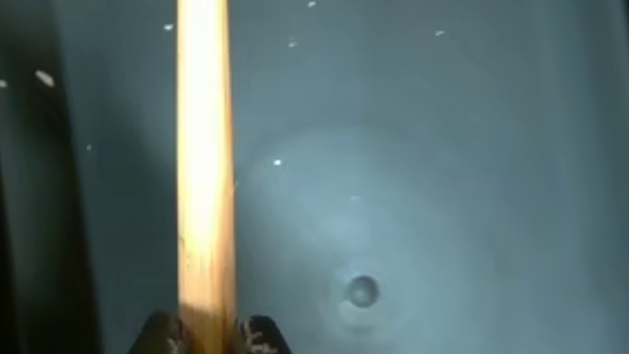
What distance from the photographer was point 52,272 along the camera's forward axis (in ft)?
0.546

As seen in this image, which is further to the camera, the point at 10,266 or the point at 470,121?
the point at 470,121

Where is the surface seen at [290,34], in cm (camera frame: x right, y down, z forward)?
(-0.6, -3.6, 18.1)

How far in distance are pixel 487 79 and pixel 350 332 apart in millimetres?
74

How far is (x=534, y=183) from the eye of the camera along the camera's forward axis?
0.197m

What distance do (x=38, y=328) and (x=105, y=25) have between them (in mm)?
74

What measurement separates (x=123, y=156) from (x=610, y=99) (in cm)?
12.9

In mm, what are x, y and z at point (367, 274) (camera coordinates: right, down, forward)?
(12, 24, 186)

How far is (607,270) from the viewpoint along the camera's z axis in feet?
0.664

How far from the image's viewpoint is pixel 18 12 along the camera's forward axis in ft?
0.536

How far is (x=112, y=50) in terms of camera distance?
169mm

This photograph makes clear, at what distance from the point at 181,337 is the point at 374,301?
101mm

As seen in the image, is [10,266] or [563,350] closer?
[10,266]

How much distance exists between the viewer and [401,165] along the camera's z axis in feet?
0.617

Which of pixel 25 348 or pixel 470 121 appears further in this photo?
pixel 470 121

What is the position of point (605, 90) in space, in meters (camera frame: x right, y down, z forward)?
(0.076, -0.024, 0.202)

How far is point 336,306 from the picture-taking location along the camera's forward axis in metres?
0.184

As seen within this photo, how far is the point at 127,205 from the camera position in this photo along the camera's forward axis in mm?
171

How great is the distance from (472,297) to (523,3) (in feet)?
0.254

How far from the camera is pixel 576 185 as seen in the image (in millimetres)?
200

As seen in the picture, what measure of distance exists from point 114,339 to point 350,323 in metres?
0.057
